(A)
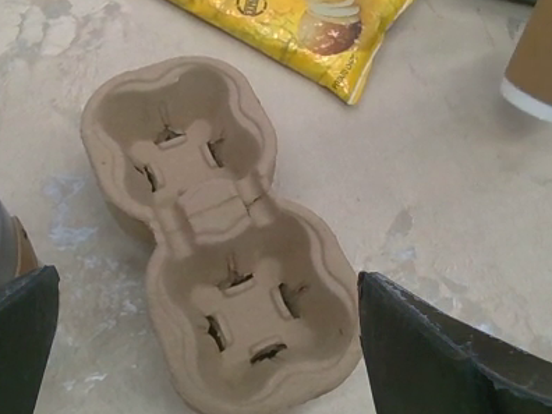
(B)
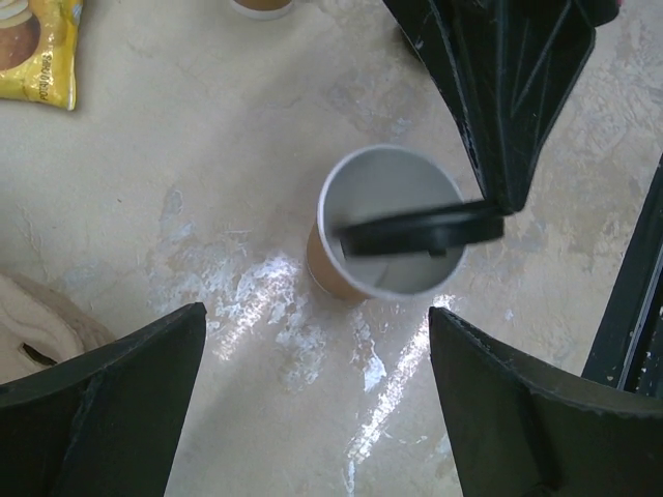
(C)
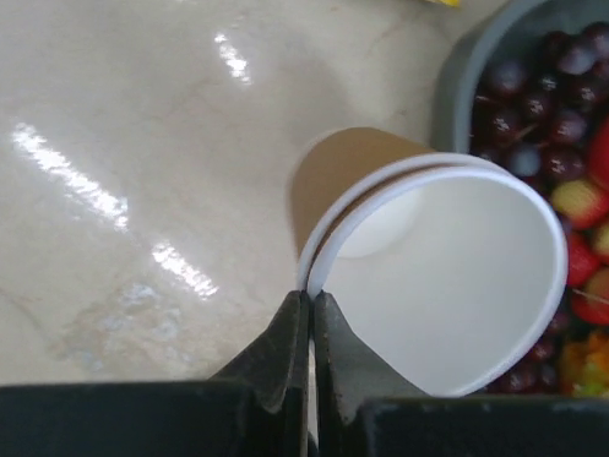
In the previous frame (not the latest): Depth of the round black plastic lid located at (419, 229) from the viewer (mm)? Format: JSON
{"estimate_mm": 164}

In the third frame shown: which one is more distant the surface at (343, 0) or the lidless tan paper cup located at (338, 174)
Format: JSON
{"estimate": "surface at (343, 0)"}

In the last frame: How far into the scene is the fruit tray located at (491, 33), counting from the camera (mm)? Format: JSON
{"estimate_mm": 222}

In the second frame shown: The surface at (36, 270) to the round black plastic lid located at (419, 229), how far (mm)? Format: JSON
{"estimate_mm": 255}

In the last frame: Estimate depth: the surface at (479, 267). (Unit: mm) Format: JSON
{"estimate_mm": 182}

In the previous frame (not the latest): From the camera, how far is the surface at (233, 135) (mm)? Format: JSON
{"estimate_mm": 321}

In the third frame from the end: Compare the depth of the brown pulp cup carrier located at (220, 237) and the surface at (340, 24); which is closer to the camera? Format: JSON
{"estimate": "brown pulp cup carrier located at (220, 237)"}

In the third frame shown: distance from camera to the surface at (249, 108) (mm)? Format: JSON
{"estimate_mm": 274}

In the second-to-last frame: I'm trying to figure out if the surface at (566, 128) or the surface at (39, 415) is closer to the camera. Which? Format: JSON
{"estimate": "surface at (39, 415)"}

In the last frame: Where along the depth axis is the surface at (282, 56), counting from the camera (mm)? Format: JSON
{"estimate_mm": 267}

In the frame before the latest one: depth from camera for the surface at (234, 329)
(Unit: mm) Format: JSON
{"estimate_mm": 276}

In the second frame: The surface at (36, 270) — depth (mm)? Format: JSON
{"estimate_mm": 266}

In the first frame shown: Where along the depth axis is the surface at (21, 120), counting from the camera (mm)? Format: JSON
{"estimate_mm": 385}

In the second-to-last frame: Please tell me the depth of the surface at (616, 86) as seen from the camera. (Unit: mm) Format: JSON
{"estimate_mm": 415}

